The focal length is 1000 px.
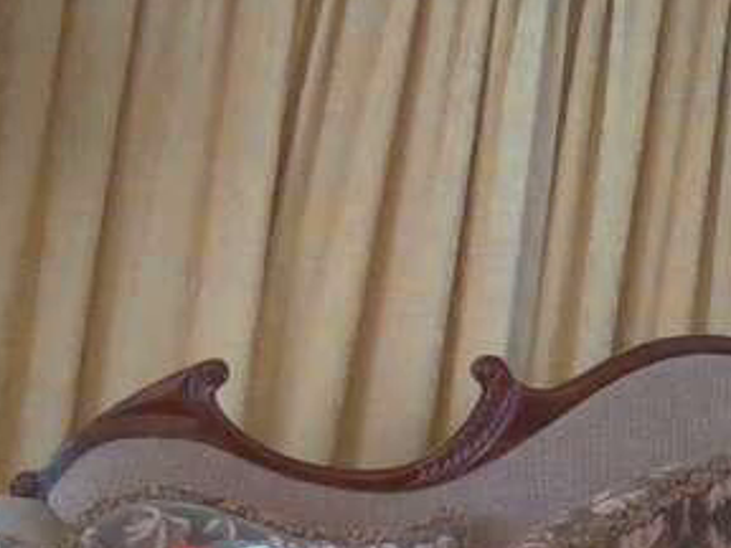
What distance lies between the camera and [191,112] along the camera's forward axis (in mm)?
2490

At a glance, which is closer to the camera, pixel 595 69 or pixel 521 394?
pixel 521 394

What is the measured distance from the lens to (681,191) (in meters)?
2.681

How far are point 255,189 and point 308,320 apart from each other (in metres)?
0.350

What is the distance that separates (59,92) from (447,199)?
0.970m

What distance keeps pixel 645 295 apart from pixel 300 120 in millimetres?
1023

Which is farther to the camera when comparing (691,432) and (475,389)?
(475,389)

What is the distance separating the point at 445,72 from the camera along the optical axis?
257.2cm

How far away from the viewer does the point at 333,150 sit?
254.7 cm

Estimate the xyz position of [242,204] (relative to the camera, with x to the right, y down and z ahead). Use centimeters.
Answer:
(-29.7, -16.7, 246.2)

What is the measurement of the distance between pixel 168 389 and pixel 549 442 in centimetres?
76.9

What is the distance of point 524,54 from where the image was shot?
257.0cm

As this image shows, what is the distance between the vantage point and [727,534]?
5.827 ft

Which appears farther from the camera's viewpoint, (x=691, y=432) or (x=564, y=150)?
(x=564, y=150)

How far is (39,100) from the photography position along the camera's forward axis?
2.422 meters

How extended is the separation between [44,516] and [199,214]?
948 millimetres

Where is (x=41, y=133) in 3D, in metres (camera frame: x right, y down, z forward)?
(-0.766, -0.331, 2.420)

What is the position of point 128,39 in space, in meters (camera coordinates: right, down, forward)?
(-0.567, -0.560, 2.460)

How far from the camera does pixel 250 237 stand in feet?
8.043

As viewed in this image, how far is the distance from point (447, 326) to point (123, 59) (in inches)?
40.32

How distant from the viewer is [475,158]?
258.4 centimetres
